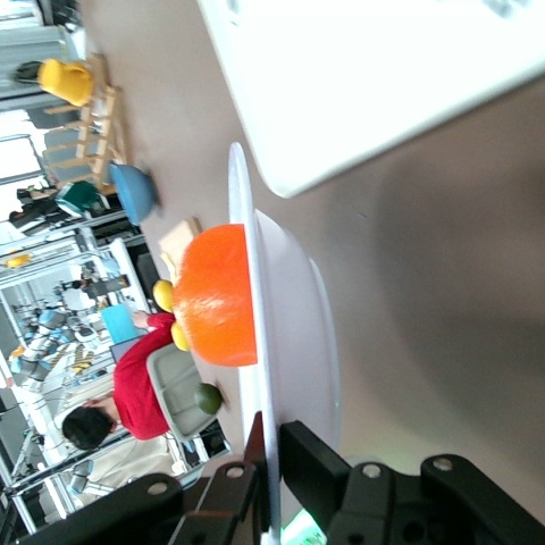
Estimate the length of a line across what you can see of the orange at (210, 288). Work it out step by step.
Physical size ≈ 6.0 cm
Endpoints: (205, 231), (218, 363)
Apparent size = √((218 − 205)² + (363 − 231)²) = 133 px
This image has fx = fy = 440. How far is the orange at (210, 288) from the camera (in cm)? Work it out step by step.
Distance from the camera = focal length × physical size ÷ apparent size = 440 × 6.0 ÷ 133 = 19.8 cm
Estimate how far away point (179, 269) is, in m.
0.199
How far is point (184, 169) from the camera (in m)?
0.698
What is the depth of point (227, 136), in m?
0.507
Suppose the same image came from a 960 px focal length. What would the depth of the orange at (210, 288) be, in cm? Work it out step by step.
Distance from the camera = focal length × physical size ÷ apparent size = 960 × 6.0 ÷ 133 = 43.3 cm
